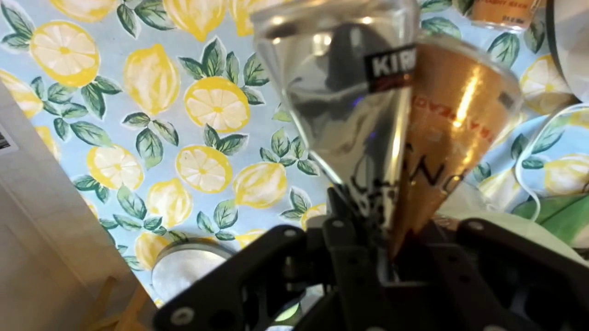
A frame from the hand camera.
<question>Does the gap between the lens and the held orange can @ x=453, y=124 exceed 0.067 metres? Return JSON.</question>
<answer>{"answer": true}</answer>
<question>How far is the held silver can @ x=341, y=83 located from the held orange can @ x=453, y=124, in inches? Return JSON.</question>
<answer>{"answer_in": 1.7}</answer>
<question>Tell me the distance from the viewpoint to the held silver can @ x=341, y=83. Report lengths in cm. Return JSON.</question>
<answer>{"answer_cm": 11.8}</answer>
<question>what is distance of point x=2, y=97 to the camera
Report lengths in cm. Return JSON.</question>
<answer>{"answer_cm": 121.2}</answer>
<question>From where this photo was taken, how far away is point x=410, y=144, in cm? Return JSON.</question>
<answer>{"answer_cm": 12.3}</answer>
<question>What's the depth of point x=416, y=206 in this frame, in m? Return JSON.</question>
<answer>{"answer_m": 0.124}</answer>
